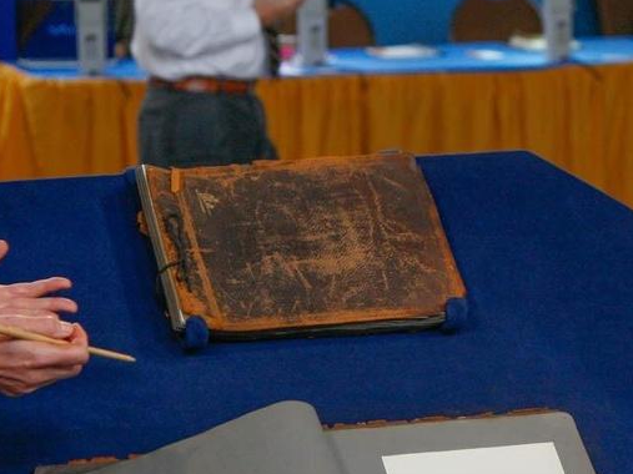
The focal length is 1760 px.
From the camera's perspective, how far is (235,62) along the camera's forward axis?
4285 millimetres

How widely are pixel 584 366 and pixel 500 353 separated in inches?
3.3

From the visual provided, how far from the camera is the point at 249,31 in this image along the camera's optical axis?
4.25 meters

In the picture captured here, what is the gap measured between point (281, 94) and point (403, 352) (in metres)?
3.58

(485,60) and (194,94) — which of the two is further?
(485,60)

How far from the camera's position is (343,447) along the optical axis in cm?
156

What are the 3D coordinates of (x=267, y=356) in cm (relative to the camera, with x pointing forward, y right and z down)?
(167, -5, 11)

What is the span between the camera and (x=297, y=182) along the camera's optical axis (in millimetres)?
1786

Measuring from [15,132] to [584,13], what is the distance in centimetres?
327

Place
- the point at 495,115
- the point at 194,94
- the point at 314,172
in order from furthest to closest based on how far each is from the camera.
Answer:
the point at 495,115 > the point at 194,94 > the point at 314,172

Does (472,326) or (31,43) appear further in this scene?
(31,43)

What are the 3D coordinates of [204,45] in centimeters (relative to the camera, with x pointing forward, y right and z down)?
(422, -27, -46)

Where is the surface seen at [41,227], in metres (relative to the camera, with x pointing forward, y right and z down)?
(1.73, -0.27, -0.01)

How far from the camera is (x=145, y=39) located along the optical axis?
14.2ft

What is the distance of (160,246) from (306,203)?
0.16 metres

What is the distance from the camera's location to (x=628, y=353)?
5.70 feet

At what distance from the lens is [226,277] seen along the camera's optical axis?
1688 mm

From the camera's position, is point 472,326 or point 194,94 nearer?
point 472,326

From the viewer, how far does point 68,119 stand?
17.0 ft

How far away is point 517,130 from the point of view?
542 cm

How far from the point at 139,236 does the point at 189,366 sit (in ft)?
0.55

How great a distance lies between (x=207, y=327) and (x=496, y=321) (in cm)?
29

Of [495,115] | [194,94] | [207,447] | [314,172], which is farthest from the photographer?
[495,115]
